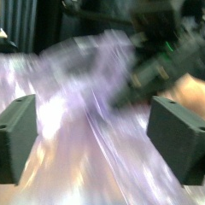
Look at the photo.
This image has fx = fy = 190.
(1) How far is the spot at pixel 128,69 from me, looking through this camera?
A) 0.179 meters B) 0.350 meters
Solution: A) 0.179 meters
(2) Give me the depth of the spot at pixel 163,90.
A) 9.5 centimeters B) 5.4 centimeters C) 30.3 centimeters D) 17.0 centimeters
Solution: D) 17.0 centimeters
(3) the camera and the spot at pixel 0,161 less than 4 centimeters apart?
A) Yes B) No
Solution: B) No
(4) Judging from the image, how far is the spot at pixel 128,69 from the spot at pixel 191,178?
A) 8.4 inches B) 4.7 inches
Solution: B) 4.7 inches
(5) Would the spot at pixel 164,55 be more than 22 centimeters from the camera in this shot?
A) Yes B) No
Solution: B) No
